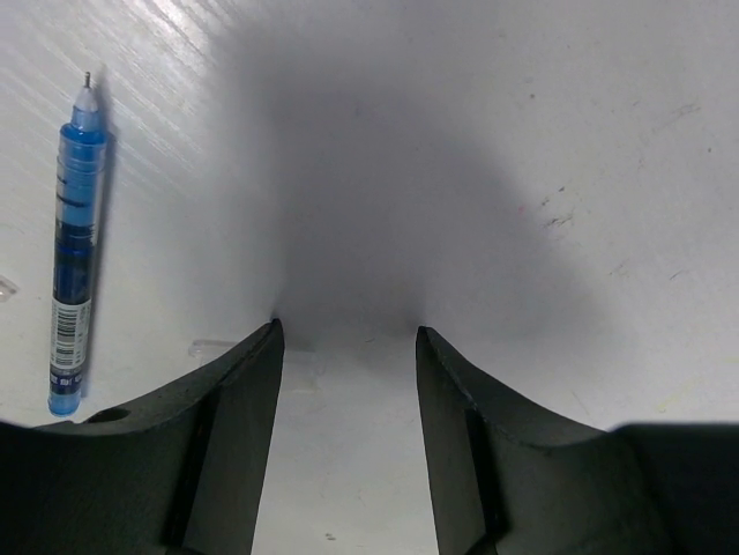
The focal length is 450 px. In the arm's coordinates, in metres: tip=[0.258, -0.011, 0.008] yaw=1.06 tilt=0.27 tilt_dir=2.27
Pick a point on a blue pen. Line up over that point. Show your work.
Blue pen: at (81, 162)
Spot straight below the gripper: (349, 326)
Gap right in the image ≈ -0.062 m
Gap up in the image ≈ 0.062 m
Image right, in the arm's axes = (cos(yaw), sin(yaw)) = (cos(1.06), sin(1.06)) = (0.489, 0.872)
Image up, in the arm's axes = (-sin(yaw), cos(yaw)) = (-0.872, 0.489)
Move = gap right · image right + gap up · image up = -0.062 · (0.489, 0.872) + 0.062 · (-0.872, 0.489) = (-0.084, -0.024) m
New position = tip + move = (0.258, -0.011) + (-0.084, -0.024) = (0.174, -0.035) m
Distance to move = √((-0.084)² + (-0.024)²) = 0.087 m
Lined up before the move (within 0.02 m)? 0.087 ≥ 0.02, so no
